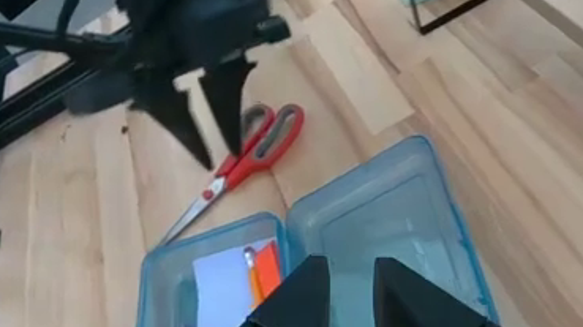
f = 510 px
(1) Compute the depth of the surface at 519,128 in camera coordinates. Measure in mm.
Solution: About 392mm.
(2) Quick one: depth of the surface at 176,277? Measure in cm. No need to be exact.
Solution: About 43cm.
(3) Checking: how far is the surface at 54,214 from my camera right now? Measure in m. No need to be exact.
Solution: About 0.57m.
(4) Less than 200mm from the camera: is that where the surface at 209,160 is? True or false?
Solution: False.
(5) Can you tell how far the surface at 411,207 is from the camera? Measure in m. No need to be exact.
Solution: About 0.39m.
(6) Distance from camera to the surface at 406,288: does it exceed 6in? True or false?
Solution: False.
